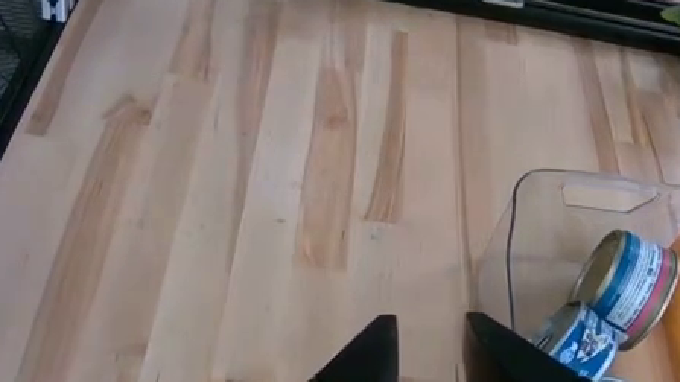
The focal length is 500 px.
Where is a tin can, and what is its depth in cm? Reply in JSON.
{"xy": [630, 274], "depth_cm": 33.8}
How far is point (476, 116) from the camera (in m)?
0.49
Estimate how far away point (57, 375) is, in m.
0.32
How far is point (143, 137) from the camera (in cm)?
41.0
